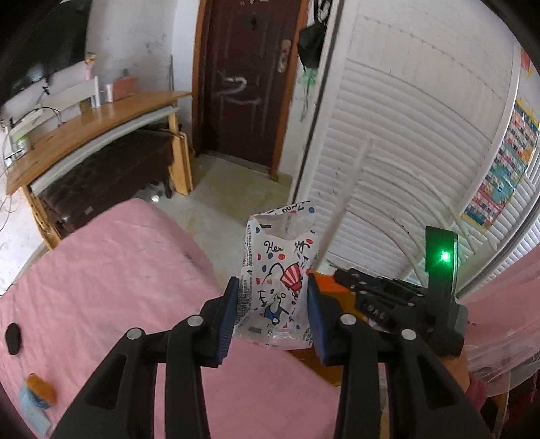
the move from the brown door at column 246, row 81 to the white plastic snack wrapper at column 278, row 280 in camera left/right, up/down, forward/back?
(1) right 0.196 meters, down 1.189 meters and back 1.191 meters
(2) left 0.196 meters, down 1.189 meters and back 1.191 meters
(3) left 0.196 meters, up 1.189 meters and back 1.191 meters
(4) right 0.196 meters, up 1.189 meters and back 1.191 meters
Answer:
(1) right 0.196 meters, down 1.189 meters and back 1.191 meters
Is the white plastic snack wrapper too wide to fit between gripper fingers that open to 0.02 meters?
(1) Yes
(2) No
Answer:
(1) Yes
